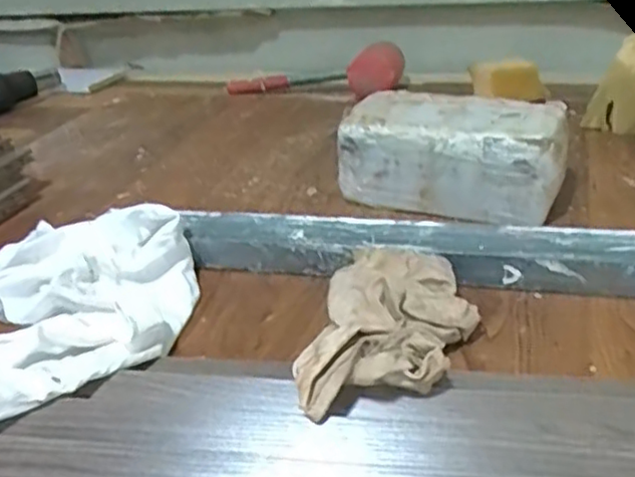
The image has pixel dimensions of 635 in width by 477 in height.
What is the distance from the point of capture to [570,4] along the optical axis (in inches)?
45.57

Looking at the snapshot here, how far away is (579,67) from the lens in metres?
1.243

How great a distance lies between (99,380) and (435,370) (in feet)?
0.793

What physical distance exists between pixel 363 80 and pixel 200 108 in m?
0.275

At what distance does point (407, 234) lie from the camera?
0.640 m

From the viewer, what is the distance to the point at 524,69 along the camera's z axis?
1013 millimetres

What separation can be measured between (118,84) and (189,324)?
0.832 m

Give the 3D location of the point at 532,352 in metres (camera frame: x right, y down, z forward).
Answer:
(0.169, 0.090, 0.533)

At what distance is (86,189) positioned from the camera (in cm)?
87.9

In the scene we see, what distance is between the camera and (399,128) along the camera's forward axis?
28.42 inches

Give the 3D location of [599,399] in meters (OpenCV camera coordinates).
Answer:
(0.183, 0.104, 0.440)

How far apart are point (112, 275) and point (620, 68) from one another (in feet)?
2.288

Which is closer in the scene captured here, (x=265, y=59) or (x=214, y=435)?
(x=214, y=435)

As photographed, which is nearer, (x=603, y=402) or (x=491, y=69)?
(x=603, y=402)

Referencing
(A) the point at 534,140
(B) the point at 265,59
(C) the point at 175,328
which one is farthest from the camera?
(B) the point at 265,59

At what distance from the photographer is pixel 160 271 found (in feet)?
2.071

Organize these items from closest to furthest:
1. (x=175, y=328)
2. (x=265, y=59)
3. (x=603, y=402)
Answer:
(x=603, y=402)
(x=175, y=328)
(x=265, y=59)

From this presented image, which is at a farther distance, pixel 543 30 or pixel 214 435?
pixel 543 30

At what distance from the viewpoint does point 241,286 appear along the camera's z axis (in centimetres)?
65.0

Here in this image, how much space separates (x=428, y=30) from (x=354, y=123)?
61.8 centimetres

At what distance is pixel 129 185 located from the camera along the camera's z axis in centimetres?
86.1

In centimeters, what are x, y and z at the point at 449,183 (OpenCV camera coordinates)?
(13.9, -5.8, 71.4)

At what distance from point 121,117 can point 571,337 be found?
0.838 meters
